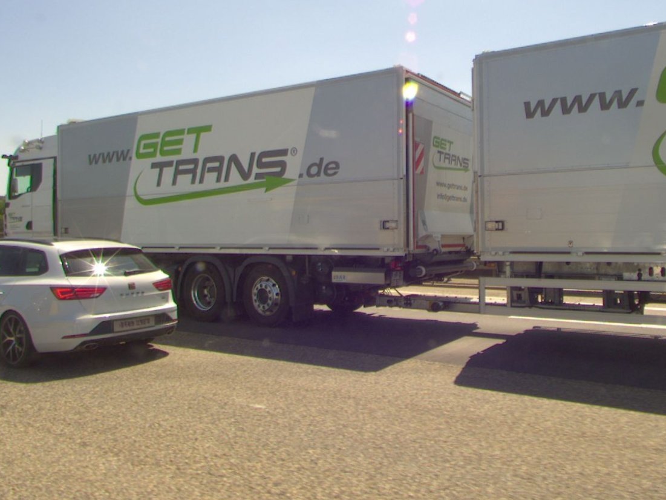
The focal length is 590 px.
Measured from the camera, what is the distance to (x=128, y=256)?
7.44 metres

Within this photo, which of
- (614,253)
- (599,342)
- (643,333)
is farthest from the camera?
(643,333)

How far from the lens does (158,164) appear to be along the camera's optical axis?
10991 mm

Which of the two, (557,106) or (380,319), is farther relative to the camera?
(380,319)

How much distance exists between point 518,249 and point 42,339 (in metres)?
5.47

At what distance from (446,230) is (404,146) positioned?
4.44ft

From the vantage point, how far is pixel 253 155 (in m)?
9.60

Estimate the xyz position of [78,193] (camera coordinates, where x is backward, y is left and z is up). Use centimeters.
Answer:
(-1230, 503, 110)

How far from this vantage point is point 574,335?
8258mm

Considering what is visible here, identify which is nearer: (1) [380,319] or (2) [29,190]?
(1) [380,319]

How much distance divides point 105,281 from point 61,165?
6816mm

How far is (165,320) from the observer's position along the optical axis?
24.0 feet

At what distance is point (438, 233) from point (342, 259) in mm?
1734

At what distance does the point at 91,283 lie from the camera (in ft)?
22.3

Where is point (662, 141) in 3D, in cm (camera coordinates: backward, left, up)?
(-607, -353, 111)

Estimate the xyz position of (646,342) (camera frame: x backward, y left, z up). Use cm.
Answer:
(-776, -424, -121)

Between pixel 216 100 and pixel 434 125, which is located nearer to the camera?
pixel 434 125

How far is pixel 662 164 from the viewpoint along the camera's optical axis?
6062 millimetres

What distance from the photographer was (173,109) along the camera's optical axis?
1062 centimetres

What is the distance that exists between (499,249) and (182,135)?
6134mm

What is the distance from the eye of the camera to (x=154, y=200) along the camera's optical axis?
11.0m

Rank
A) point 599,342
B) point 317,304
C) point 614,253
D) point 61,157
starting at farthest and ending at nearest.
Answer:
point 61,157, point 317,304, point 599,342, point 614,253

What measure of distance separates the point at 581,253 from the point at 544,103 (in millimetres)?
1758
